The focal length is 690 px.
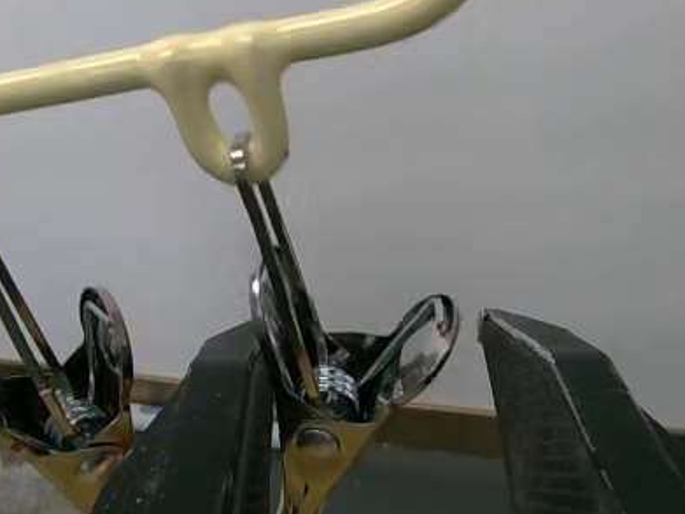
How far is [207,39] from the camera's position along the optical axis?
0.08 metres

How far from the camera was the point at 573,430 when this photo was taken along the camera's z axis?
7.1 centimetres

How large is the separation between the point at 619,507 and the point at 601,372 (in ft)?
0.06

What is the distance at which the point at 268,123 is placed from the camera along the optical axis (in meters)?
0.09

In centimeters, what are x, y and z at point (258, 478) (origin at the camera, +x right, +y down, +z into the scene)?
(-0.9, 2.4, 7.5)

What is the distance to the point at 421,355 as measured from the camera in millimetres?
104

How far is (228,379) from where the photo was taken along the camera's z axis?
0.258 ft

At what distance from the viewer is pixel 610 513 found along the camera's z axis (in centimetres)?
6.2

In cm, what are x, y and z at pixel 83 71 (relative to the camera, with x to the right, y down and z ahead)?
(-3.4, -2.4, 8.8)

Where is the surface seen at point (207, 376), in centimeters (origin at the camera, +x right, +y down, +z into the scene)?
(-1.6, 1.4, 7.9)

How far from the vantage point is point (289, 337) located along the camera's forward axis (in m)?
0.09

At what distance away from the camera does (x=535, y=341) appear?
0.09 meters

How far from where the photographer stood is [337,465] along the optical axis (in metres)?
0.11
